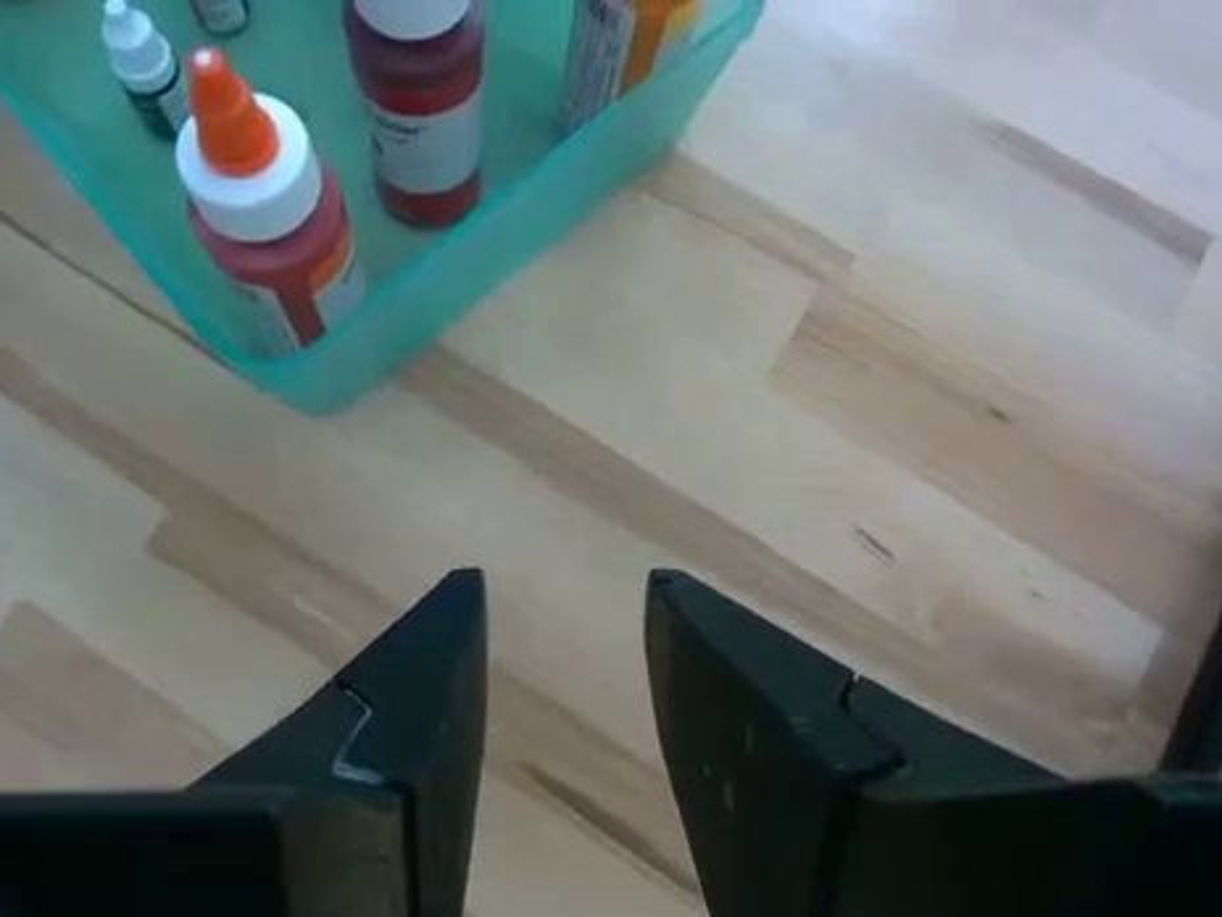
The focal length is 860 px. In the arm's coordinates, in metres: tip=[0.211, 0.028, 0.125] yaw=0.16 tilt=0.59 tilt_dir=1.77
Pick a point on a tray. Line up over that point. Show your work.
Tray: at (322, 370)
Spot straight below the gripper: (551, 651)
Offset right in the image ≈ -0.058 m
Offset up in the image ≈ 0.067 m
Image right, in the arm's axes = (cos(yaw), sin(yaw)) = (cos(0.16), sin(0.16)) = (0.987, 0.159)
Image up, in the arm's axes = (-sin(yaw), cos(yaw)) = (-0.159, 0.987)
Move = offset right × image right + offset up × image up = -0.058 × (0.987, 0.159) + 0.067 × (-0.159, 0.987) = (-0.068, 0.057) m
New position = tip + move = (0.211, 0.028) + (-0.068, 0.057) = (0.143, 0.085) m
Length of the move = √((-0.068)² + 0.057²) = 0.089 m
Lined up before the move (within 0.02 m)? 0.089 ≥ 0.02, so no
